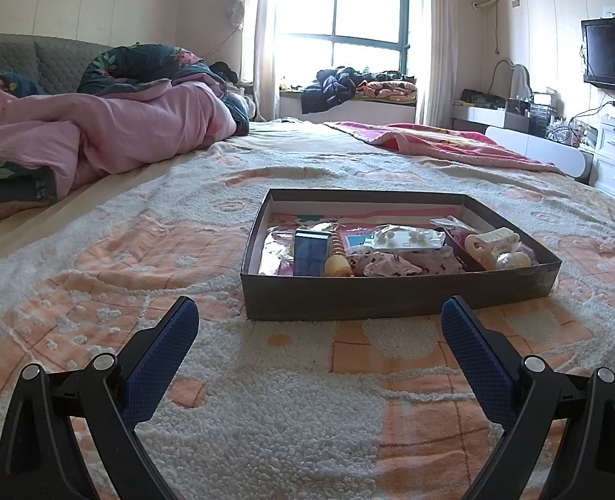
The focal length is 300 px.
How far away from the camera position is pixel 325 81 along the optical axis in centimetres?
261.2

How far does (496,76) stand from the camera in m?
2.284

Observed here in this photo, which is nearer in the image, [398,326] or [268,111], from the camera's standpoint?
[398,326]

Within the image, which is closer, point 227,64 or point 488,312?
point 488,312

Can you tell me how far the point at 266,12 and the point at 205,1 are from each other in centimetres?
70.9

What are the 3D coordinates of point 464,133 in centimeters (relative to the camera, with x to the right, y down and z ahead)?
(94.3, -68.1, 152.0)

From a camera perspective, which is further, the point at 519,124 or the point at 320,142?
the point at 519,124

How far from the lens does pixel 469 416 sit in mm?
134

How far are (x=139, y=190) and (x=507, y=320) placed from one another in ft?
1.984

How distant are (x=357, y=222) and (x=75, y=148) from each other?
0.630 m

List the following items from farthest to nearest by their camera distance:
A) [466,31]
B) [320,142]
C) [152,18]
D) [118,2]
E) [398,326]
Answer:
1. [466,31]
2. [152,18]
3. [118,2]
4. [320,142]
5. [398,326]

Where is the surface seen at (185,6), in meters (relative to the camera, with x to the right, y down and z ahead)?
(-1.267, -2.383, 2.063)

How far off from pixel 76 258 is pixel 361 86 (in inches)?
117.82

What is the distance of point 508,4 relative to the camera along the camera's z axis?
1.704 meters

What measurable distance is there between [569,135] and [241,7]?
3015mm

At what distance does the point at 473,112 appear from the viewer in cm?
229.3

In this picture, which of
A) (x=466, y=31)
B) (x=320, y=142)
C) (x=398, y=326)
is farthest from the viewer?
(x=466, y=31)

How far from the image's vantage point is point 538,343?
0.175 metres

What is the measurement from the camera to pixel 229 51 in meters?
2.308

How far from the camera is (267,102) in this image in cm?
247.0

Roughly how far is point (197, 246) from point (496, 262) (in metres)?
0.317

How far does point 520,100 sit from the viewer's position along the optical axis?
1.880m

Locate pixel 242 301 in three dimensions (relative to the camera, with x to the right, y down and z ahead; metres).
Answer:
(-0.053, 0.044, 0.243)
